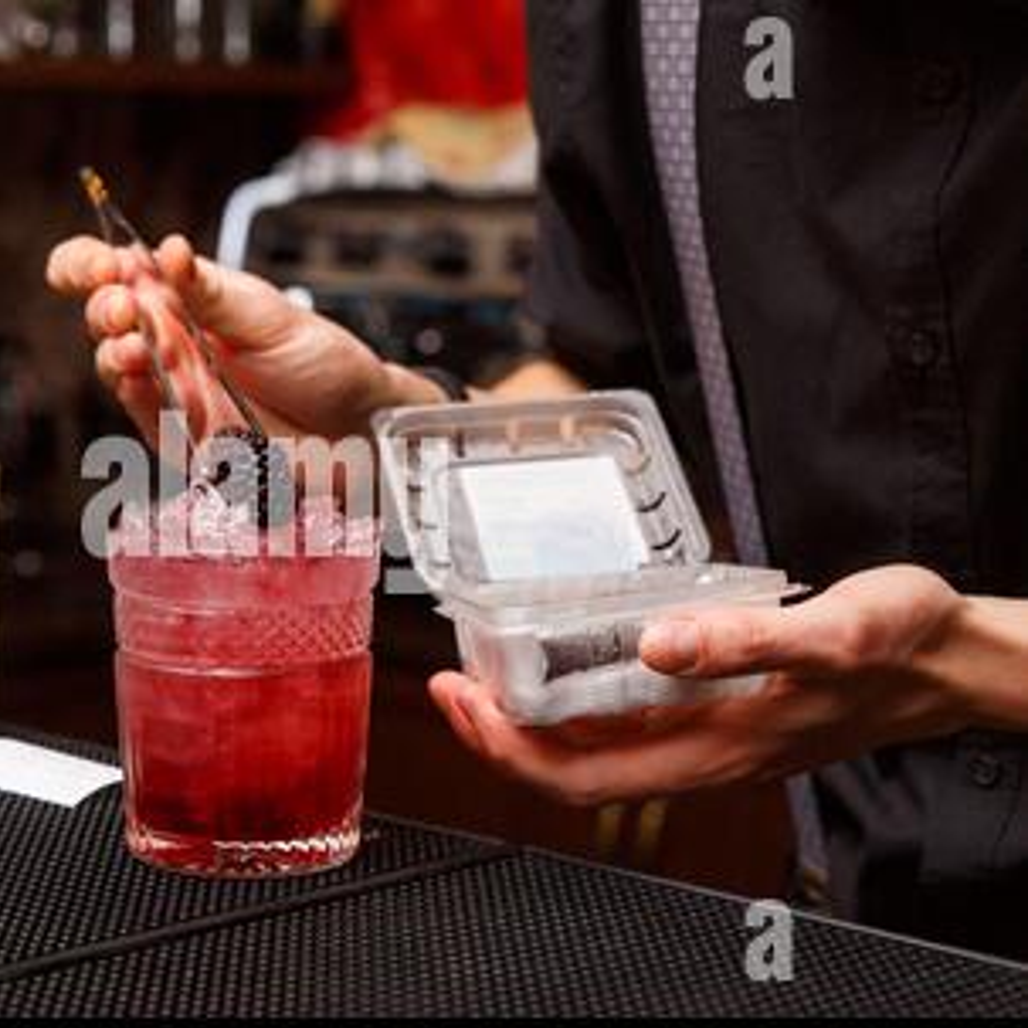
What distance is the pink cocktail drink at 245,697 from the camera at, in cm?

112.9

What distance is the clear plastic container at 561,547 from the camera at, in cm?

122.8

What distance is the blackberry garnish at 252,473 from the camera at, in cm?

113.1

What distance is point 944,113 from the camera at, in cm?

131.9

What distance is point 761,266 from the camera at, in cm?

140.0

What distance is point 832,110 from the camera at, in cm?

135.5

